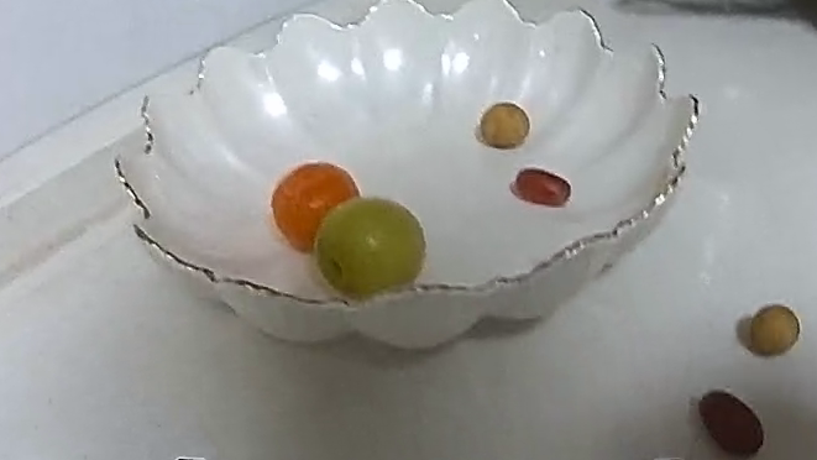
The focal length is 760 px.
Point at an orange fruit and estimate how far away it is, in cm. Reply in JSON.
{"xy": [314, 202], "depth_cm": 36.3}
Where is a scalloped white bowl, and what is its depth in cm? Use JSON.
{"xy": [425, 78], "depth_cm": 47.0}
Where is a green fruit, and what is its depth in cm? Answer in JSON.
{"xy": [370, 245], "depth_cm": 32.2}
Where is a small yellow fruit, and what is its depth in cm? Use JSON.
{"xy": [506, 124], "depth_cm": 43.0}
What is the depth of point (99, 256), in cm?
41.2
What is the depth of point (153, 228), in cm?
32.1
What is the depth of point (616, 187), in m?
0.377
